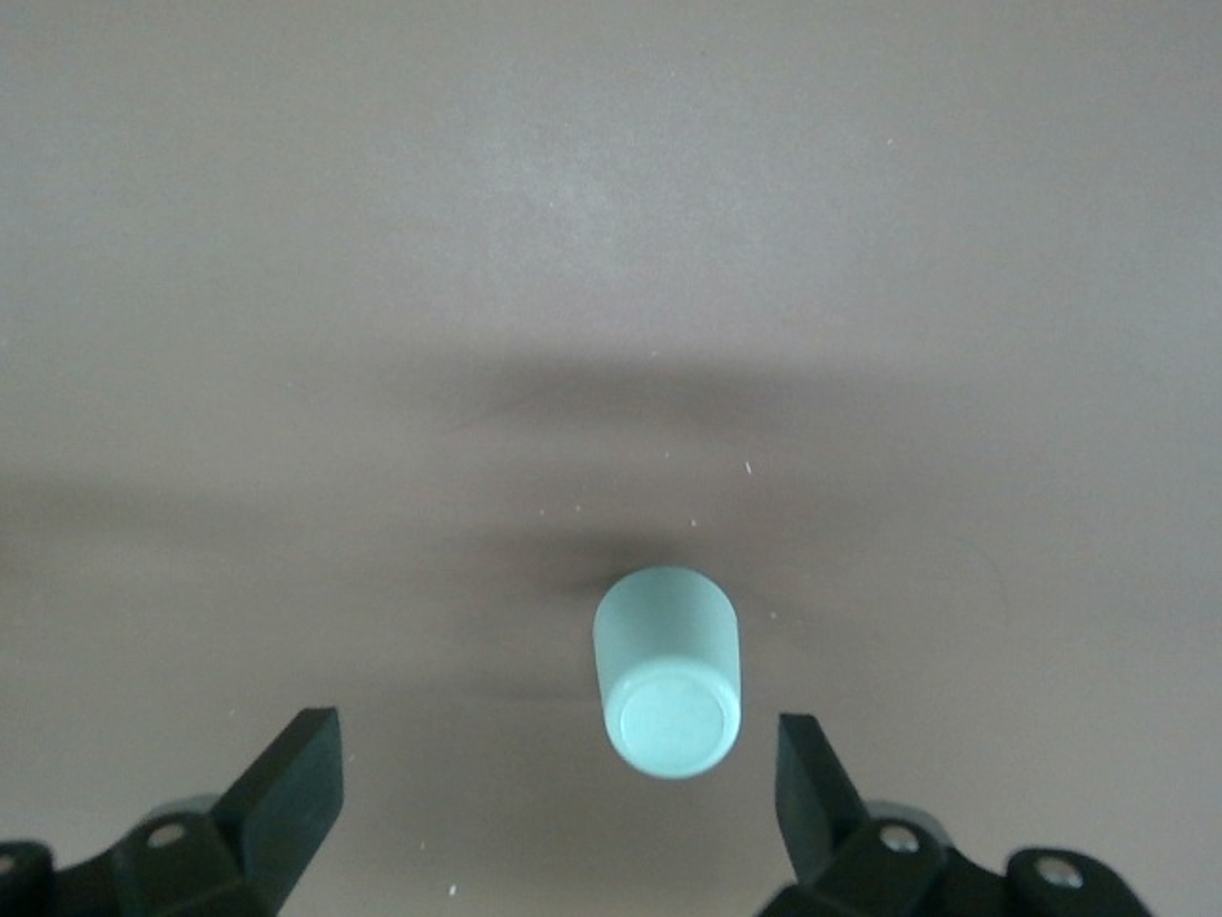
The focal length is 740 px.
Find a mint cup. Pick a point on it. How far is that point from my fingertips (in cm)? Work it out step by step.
Where the fingertips would meet: pixel (567, 730), depth ≈ 16.4 cm
Mint cup: pixel (663, 621), depth ≈ 33.3 cm
Ahead = object depth - fingertip depth = 33.3 - 16.4 = 16.9 cm
Right of the fingertips ≈ 3.2 cm
Down from the fingertips ≈ 1.2 cm
Total distance = √(ahead² + right² + down²) = √(16.9² + 3.2² + 1.2²) = 17.2 cm
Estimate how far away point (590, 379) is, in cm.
35.6
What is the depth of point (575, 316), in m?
0.350
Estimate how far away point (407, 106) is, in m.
0.330
